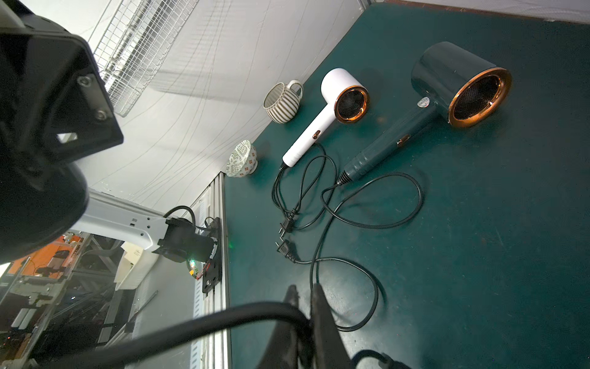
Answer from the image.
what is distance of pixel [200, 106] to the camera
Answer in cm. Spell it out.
sixty-six centimetres
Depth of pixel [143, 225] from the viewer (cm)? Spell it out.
forty-six centimetres
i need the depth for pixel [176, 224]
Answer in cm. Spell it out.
fifty-one centimetres
